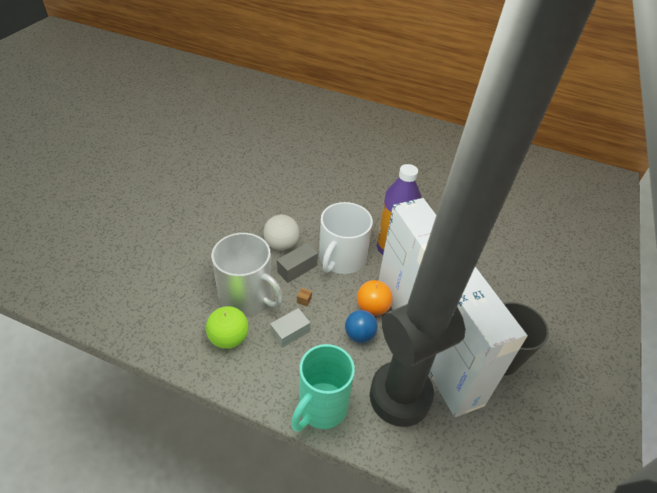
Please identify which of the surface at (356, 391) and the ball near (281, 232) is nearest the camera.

surface at (356, 391)

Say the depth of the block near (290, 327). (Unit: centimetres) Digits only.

80.6

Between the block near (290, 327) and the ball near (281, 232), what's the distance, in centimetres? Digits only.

18.5

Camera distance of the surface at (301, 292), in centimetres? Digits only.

86.5

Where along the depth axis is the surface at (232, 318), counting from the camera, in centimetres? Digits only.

77.3

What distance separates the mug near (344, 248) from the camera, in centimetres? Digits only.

87.4

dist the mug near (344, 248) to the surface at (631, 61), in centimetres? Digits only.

72.3

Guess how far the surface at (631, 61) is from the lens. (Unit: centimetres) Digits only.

103.4

